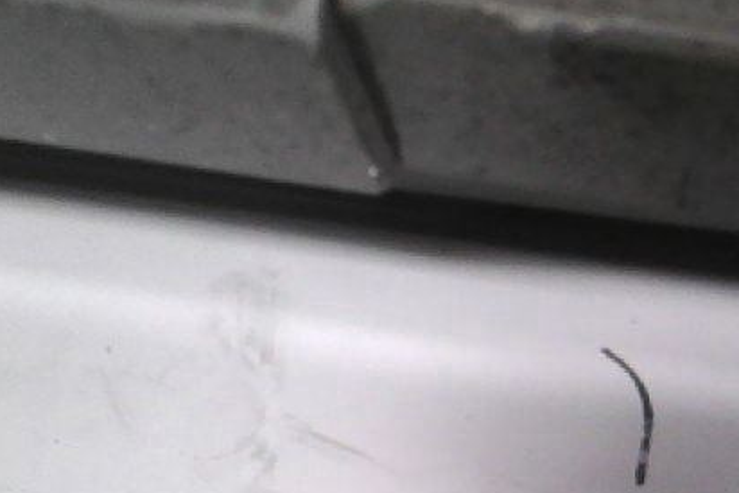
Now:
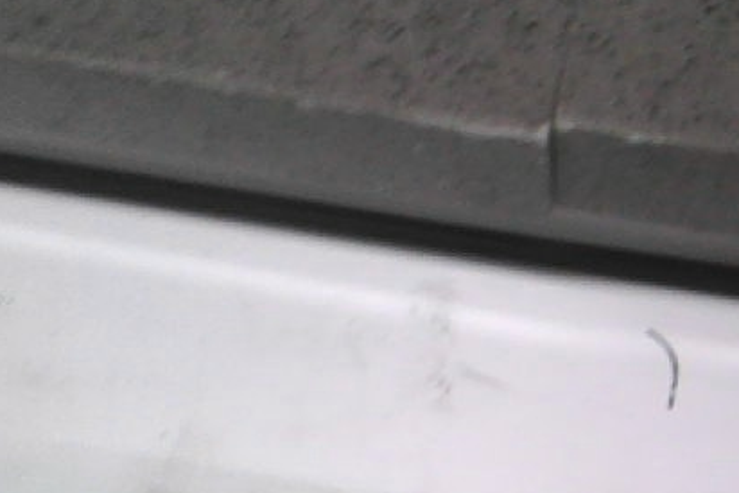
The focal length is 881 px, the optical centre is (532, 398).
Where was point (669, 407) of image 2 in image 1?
[639, 483]
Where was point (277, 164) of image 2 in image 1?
out of view
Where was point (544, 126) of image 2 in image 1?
[306, 0]
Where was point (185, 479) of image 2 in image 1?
out of view
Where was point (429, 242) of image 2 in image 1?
[237, 207]
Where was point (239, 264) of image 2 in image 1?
out of view
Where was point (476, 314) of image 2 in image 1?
[316, 330]
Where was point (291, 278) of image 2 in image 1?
[6, 277]
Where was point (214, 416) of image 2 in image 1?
out of view
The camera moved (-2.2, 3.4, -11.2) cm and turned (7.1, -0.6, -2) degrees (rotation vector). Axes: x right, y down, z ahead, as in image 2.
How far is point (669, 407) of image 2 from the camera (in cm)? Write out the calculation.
Match in image 1: (639, 483)
Lens distortion: small
Corrected for the turn = (639, 483) rotated by (-7.1, 0.6, 2) degrees = (646, 599)
Parallax in y = 599 − 407 = 192 px
Pixels from centre = 599 − 398 = 201 px
Depth = (focal length × move down − pixels from centre × move ahead) ÷ parallax = (881 × 3.4 − 201 × (-11.2)) ÷ 192 = (2995.4 − (-2251.2)) ÷ 192 = 5246.6 ÷ 192 = 27.3 cm
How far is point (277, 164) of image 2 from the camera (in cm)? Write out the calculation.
Match in image 1: out of view, so can't triangulate
Depth ≈ 24.3 cm
